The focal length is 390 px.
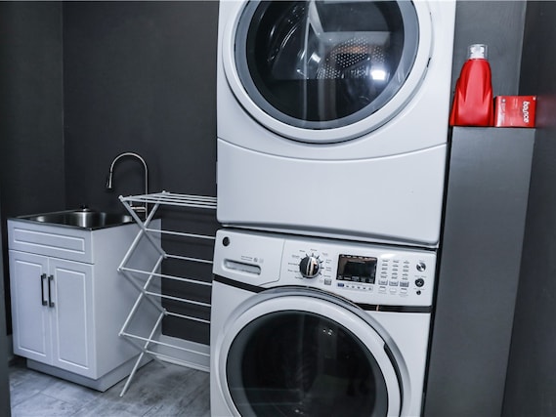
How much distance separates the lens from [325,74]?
4.20 feet

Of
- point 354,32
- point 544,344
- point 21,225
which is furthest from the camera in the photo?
point 21,225

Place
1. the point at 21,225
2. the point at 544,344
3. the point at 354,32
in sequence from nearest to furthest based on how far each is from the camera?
the point at 544,344, the point at 354,32, the point at 21,225

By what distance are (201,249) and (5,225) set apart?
1131mm

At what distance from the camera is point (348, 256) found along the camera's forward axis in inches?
50.0

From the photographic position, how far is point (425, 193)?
3.99ft

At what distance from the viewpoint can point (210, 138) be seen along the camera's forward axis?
2.17 metres

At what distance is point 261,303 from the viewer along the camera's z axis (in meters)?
1.35

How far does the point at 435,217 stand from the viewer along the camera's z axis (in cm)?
122

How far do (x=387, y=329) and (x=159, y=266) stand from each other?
153cm

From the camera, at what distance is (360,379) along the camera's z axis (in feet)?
4.24

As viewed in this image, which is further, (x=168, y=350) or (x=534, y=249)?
(x=168, y=350)

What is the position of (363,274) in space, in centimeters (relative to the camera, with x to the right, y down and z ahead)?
(27, 21, 125)

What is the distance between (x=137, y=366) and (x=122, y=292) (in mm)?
405

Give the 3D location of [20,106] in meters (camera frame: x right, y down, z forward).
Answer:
(-1.52, -0.60, 2.32)

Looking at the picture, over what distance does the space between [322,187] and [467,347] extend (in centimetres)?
72

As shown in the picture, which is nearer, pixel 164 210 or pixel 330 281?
pixel 330 281

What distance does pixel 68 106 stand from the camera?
2.57m

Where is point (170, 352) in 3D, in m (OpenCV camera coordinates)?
(-0.65, 0.86, 2.37)

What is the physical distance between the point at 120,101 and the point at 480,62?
78.1 inches

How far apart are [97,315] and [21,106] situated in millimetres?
1347

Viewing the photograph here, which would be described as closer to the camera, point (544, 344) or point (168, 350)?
point (544, 344)

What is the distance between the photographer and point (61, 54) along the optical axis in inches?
100
